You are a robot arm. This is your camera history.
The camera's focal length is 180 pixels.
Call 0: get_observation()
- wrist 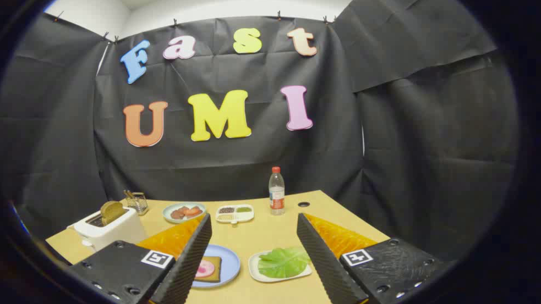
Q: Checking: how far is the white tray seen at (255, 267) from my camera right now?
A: 36.0cm
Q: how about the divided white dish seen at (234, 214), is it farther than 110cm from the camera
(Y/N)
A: N
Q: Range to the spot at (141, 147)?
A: 89.3cm
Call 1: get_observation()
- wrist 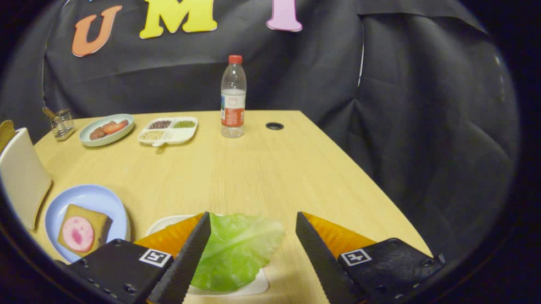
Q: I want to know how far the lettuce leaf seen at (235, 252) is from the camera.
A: 17.3cm
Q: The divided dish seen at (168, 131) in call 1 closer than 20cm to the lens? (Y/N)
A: N
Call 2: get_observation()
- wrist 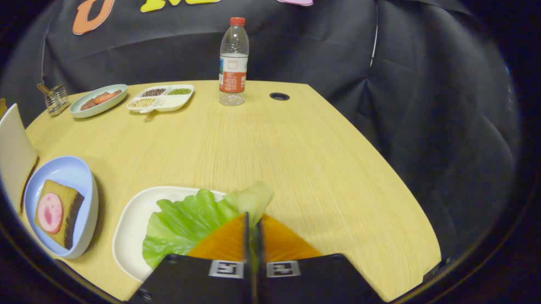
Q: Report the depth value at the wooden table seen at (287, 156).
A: 27.1cm
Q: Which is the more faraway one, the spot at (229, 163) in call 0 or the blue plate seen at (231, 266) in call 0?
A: the spot at (229, 163) in call 0
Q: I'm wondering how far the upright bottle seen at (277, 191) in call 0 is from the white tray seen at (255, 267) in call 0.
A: 36.9cm
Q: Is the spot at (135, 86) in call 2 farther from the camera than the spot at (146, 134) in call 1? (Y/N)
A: Y
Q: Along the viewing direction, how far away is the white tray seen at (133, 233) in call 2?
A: 12.4cm
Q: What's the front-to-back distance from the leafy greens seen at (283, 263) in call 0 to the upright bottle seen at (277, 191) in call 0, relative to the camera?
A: 30.9cm
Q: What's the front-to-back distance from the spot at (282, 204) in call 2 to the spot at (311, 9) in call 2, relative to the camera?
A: 29.2cm
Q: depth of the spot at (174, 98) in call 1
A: 66.7cm
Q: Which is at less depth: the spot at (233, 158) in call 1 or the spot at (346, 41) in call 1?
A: the spot at (233, 158) in call 1
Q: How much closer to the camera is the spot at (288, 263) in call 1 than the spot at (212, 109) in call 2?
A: 19.4cm
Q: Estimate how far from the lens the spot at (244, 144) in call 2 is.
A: 28.3cm
